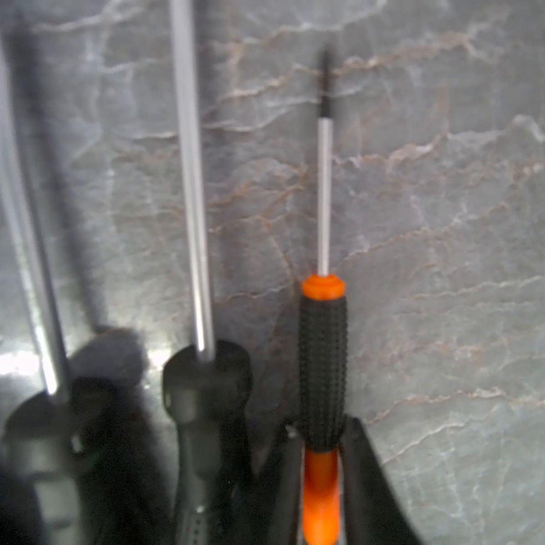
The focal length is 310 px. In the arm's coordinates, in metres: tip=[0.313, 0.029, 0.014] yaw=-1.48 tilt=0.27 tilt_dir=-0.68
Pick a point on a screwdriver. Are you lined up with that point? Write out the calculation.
Screwdriver: pixel (321, 309)
Going straight down, the gripper lands at: (319, 440)
Offset right in the image: about -0.001 m
Offset up in the image: about 0.043 m
Image right, in the arm's axes = (cos(yaw), sin(yaw)) = (cos(-1.48), sin(-1.48)) = (0.091, -0.996)
Image up, in the arm's axes = (-sin(yaw), cos(yaw)) = (0.996, 0.091)
Move = offset right * image right + offset up * image up = -0.001 * (0.091, -0.996) + 0.043 * (0.996, 0.091) = (0.043, 0.005) m
Target = tip + move = (0.313, 0.029) + (0.043, 0.005) = (0.356, 0.034) m
Length of the move = sqrt(0.043^2 + 0.005^2) = 0.043 m
Lined up (within 0.02 m)? 0.043 >= 0.02, so no
